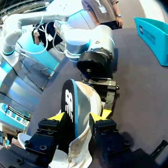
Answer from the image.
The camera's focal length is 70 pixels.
The 3D distance between the spot at pixel <90, 39> and the spot at pixel <116, 67> comes to 0.158m.
The distance from the camera to the spot at pixel <38, 114> is 0.321m.
The range offset of the spot at pixel <116, 67> beyond the spot at pixel <75, 114> is 0.174m.
The distance from the spot at pixel <106, 130> to the spot at pixel <84, 133> is 0.044m.
